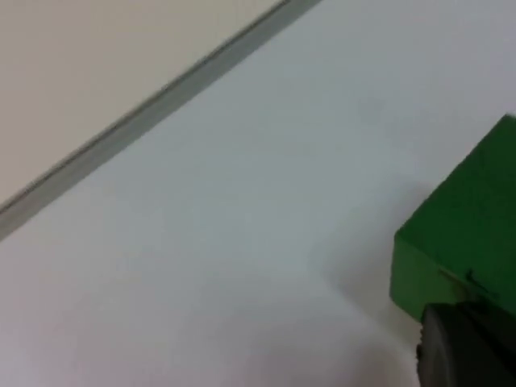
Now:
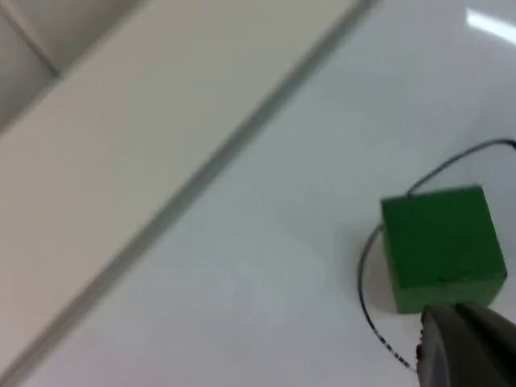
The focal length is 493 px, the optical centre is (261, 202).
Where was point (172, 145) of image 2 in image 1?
[161, 44]
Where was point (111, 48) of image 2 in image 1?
out of view
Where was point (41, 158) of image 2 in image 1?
out of view
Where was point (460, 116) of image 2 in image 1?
out of view
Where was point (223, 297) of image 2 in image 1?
[198, 256]
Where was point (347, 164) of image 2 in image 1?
[412, 83]
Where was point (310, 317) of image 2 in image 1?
[329, 302]
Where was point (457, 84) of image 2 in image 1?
out of view
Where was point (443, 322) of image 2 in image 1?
on the gripper
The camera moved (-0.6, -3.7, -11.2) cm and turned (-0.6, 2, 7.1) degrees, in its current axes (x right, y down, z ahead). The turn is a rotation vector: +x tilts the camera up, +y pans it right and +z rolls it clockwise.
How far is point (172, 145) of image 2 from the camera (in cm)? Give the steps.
Same point in image 1: (161, 44)
Lens distortion: small
Corrected for the turn = (161, 44) rotated by (0.6, -2, -7.1) degrees = (123, 52)
Parallax in y = 52 - 145 = -93 px
Pixels from centre = 52 - 202 = -150 px
Depth = (focal length * move down - pixels from centre * move ahead) / parallax = (493 * (-3.7) - (-150) * (-11.2)) / (-93) = (-1824.1 - 1680) / (-93) = -3504.1 / (-93) = 37.7 cm
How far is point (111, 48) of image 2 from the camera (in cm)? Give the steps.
Same point in image 1: out of view, so can't triangulate
Estimated depth: about 44.1 cm
